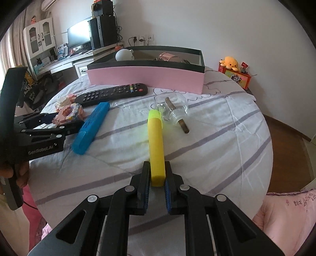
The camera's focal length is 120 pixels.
Q1. How far from the camera would you say the striped tablecloth at 217,138 is? Tell me briefly.
A1. Depth: 143 mm.

Q2. the yellow highlighter at 156,141, width
Tell me briefly.
A2. Something like 13 mm.

